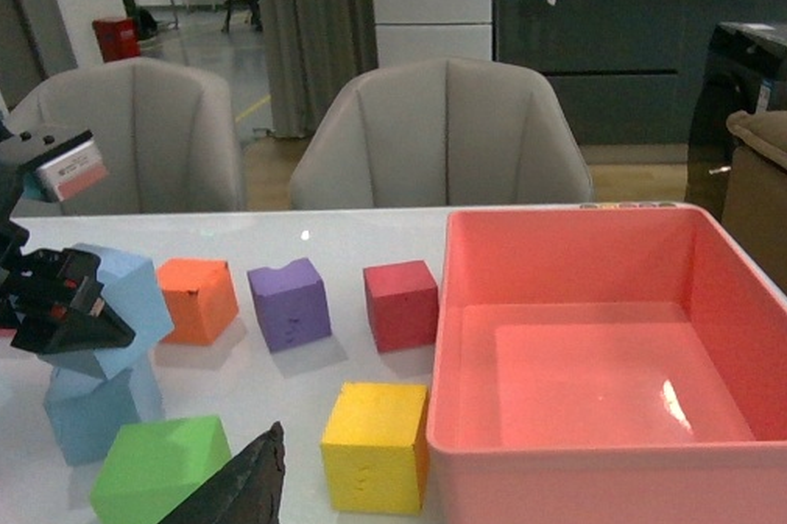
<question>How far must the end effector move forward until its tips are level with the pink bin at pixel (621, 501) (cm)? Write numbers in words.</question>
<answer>sixteen centimetres</answer>
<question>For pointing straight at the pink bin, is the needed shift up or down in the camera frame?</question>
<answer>down</answer>
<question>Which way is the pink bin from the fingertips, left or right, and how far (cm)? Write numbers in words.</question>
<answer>right eight centimetres</answer>
